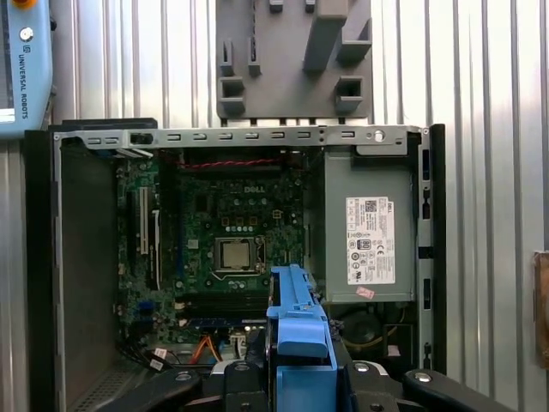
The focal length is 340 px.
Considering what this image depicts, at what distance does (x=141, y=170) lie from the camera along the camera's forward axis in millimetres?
442

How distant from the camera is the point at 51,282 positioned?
28.9cm

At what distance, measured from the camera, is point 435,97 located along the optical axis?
45.7 centimetres

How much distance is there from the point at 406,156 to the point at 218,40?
0.303 meters

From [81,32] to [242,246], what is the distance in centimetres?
36.5

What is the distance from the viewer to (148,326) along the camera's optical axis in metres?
0.438

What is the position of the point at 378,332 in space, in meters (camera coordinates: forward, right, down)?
(0.450, 0.139, 0.163)

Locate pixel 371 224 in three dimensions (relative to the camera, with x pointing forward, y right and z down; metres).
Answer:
(0.302, 0.086, 0.013)

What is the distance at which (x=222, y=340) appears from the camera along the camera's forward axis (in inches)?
16.68

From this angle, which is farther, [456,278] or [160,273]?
[456,278]

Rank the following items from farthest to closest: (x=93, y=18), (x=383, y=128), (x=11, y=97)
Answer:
(x=93, y=18) → (x=11, y=97) → (x=383, y=128)

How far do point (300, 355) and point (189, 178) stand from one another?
14.01 inches

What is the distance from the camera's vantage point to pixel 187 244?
1.450 feet

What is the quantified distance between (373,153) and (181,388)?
24.3cm

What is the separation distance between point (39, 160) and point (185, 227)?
18.9 centimetres

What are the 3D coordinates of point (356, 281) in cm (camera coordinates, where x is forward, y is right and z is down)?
(30.2, 7.3, 6.4)

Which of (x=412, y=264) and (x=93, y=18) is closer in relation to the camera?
(x=412, y=264)

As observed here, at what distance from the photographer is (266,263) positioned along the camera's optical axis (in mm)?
443

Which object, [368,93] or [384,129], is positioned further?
[368,93]

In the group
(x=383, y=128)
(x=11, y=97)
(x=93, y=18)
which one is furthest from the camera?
(x=93, y=18)

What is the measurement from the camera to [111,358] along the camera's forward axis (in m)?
0.423

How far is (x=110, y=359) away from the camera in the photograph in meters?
0.418

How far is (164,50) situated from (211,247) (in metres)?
0.274
